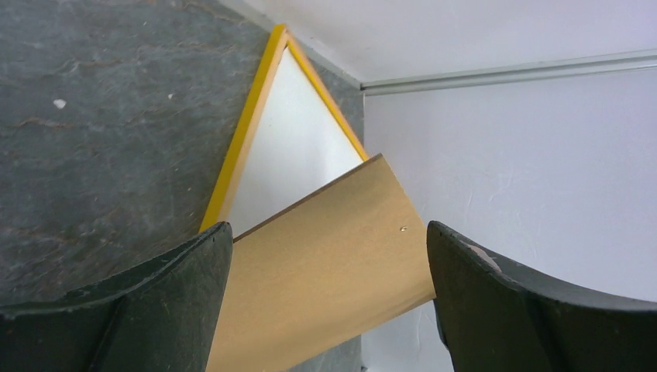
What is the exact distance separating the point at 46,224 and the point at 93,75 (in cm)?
12.1

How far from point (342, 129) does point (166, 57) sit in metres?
0.405

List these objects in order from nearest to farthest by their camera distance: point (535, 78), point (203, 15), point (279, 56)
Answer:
point (203, 15), point (279, 56), point (535, 78)

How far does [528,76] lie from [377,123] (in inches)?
13.50

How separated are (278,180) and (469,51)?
43.1cm

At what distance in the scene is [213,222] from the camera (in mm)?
372

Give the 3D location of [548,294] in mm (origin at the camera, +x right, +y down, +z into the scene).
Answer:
(45, 23, 70)

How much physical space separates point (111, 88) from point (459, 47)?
55.3 centimetres

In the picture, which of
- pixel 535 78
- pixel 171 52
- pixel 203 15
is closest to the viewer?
pixel 171 52

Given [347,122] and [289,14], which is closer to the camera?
[289,14]

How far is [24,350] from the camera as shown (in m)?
0.051

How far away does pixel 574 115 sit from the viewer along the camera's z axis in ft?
2.220

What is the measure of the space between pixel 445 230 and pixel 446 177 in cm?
69.2

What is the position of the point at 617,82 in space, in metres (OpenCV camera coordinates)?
(0.556, -0.205, 0.649)

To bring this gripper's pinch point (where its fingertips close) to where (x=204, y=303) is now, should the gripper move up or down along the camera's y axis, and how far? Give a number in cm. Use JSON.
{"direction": "down", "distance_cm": 2.1}

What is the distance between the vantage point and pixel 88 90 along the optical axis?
0.871 feet

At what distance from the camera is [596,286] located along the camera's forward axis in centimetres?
66.1

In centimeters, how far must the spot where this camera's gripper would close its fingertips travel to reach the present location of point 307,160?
43.4

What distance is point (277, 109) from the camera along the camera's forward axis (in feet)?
1.615

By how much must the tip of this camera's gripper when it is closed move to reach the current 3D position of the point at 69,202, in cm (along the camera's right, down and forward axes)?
(-20.2, -0.7, 10.6)

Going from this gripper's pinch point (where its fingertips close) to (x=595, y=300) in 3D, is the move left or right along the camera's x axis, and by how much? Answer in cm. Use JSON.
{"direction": "right", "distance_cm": 5.2}

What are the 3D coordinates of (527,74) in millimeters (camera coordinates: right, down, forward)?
(407, -237, 700)

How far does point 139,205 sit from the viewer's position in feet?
1.005

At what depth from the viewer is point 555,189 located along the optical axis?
691 mm

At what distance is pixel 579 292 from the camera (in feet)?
0.240

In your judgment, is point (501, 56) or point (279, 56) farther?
point (501, 56)

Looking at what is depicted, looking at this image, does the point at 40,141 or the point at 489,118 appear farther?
the point at 489,118
